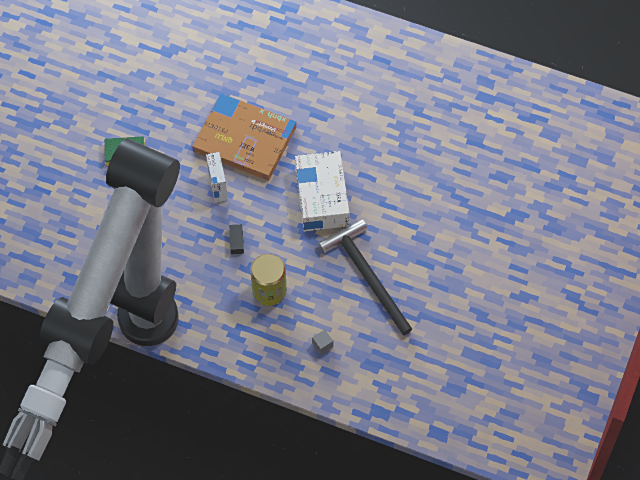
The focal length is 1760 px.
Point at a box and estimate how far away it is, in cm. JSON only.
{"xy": [217, 177], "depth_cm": 380.7}
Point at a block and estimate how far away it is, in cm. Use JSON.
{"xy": [236, 239], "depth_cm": 381.1}
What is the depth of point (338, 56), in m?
4.04
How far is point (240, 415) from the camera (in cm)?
433.6
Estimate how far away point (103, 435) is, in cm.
431.6
